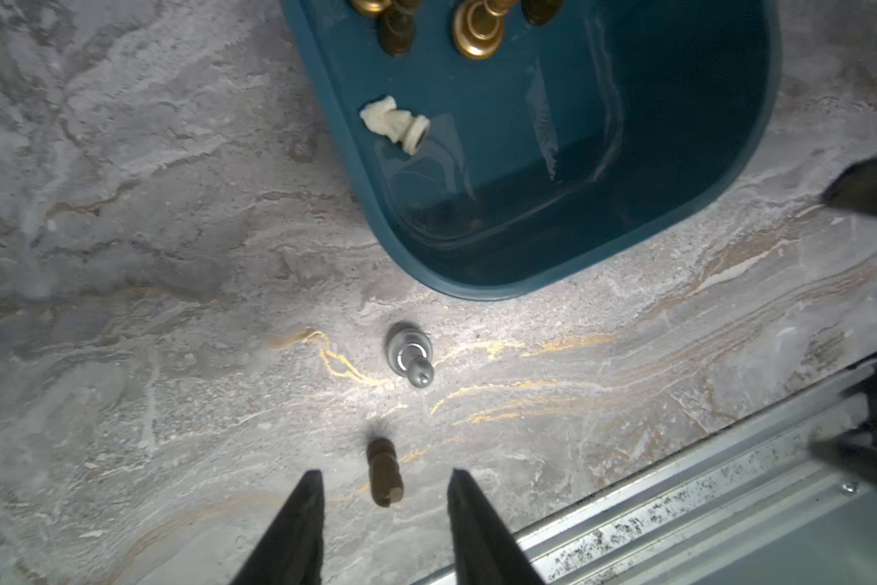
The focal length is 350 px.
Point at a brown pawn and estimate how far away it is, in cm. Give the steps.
Position in the image: (398, 29)
Edges: (378, 22), (415, 29)
Apparent span = √((415 - 378)² + (29 - 22)²) = 38 px
Real span ≈ 1.7 cm
Depth = focal length · real span / apparent span = 350 · 1.7 / 38 = 15.7 cm
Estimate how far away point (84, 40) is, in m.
0.155
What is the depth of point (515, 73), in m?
0.176
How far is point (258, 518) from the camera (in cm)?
19.9
